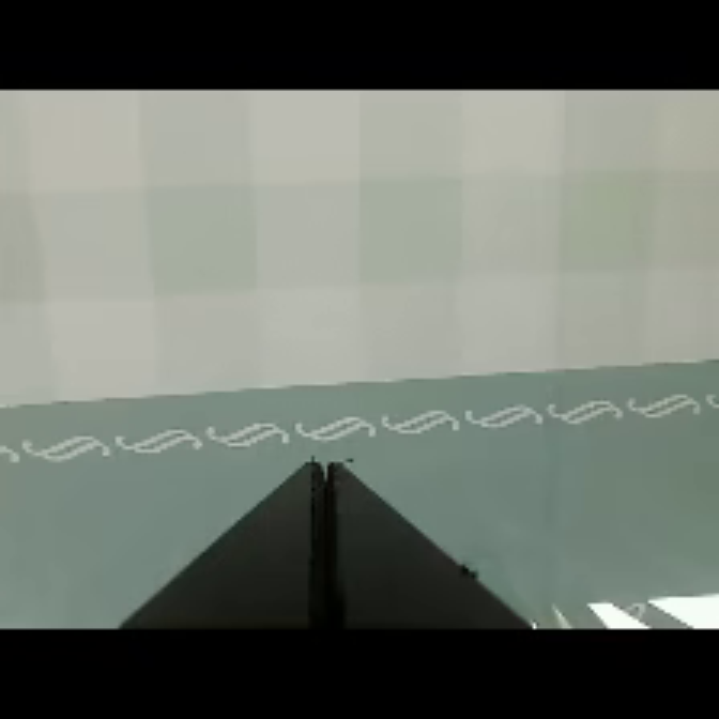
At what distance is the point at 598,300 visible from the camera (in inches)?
12.17

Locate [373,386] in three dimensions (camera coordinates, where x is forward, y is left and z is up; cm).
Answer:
(30.7, -1.5, -0.6)

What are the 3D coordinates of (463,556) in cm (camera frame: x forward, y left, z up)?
(33.0, -5.5, -7.9)

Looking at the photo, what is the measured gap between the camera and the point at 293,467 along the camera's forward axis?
1.020 feet

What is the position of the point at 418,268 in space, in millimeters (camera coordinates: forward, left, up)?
(297, -32, 40)

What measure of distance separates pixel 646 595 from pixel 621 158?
0.191 metres

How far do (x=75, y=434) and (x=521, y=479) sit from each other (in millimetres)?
182

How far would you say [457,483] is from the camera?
321 millimetres

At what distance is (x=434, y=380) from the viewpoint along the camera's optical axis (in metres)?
0.309

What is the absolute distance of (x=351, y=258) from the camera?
293 mm

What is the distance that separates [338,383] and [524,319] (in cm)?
7.9

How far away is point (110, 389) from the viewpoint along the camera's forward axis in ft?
0.966

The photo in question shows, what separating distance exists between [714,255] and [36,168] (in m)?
0.262

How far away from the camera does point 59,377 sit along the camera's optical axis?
291mm

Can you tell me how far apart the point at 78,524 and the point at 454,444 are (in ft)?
0.505

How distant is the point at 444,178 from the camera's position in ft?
0.953

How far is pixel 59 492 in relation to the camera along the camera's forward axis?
30.1cm

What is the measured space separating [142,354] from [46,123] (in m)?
0.088
